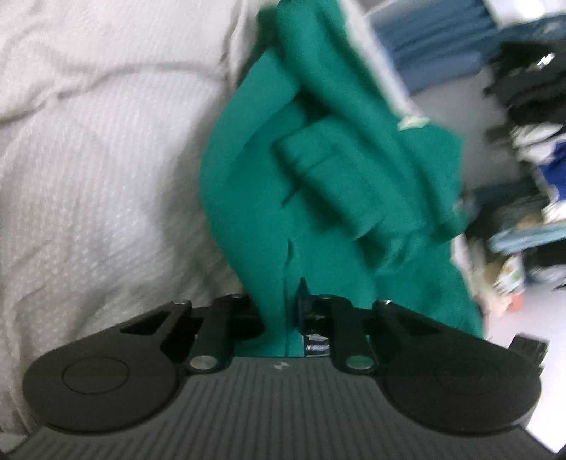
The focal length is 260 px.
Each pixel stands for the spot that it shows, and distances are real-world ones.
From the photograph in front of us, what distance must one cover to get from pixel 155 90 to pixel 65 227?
0.474 ft

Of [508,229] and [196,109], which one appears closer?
[196,109]

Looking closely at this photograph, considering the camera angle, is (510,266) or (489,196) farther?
(489,196)

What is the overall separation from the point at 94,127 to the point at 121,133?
2.5 cm

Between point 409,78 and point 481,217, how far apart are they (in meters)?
1.43

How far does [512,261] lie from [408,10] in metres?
2.08

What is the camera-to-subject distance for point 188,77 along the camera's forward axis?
23.1 cm

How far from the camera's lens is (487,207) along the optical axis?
1.94m

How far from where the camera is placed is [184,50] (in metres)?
0.23

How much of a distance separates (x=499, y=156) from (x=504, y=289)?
106.8cm

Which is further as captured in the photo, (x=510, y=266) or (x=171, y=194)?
(x=510, y=266)

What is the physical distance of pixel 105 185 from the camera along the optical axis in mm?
162

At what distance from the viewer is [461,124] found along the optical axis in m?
1.95

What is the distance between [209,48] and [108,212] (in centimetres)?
22.8

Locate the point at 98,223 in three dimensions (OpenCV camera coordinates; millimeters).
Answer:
(-137, 0, 157)

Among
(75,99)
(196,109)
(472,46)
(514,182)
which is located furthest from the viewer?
(514,182)

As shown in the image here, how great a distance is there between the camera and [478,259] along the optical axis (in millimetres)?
1602

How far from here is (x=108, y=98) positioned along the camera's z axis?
6.40 inches

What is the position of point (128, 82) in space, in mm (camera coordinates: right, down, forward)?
(-140, -123, 178)

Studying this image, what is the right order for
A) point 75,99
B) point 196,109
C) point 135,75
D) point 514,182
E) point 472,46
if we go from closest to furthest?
point 75,99 → point 135,75 → point 196,109 → point 472,46 → point 514,182

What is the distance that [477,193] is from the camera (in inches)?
85.30

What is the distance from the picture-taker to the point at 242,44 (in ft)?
0.95

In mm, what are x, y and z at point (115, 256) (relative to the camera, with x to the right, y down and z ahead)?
(-127, 24, 165)
